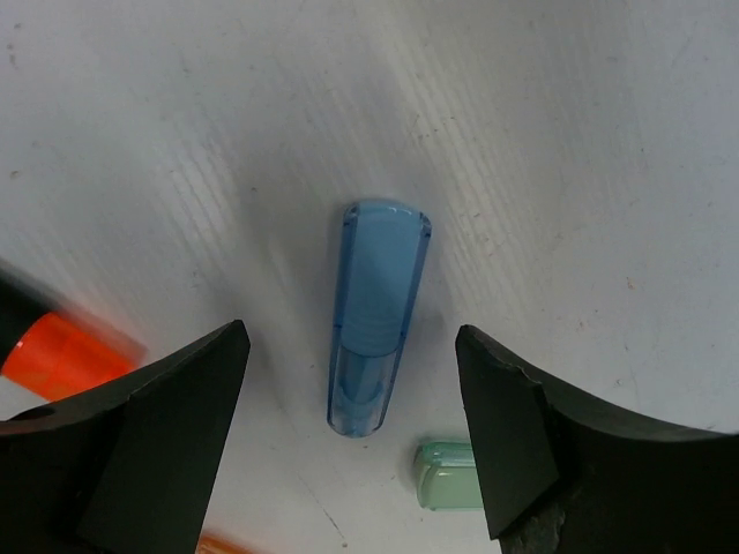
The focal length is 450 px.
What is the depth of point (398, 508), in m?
0.189
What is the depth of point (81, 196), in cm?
14.0
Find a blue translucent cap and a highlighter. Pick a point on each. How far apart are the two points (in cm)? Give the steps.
Blue translucent cap: at (374, 289), depth ≈ 14.2 cm
Highlighter: at (58, 352), depth ≈ 14.2 cm
Gap in the image plane ≈ 10.3 cm
Depth gap = 14.2 - 14.2 = 0.0 cm
Straight-line distance = √(gap in the image plane² + depth gap²) = √(10.3² + 0.0²) = 10.3 cm
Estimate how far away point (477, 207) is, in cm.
14.7
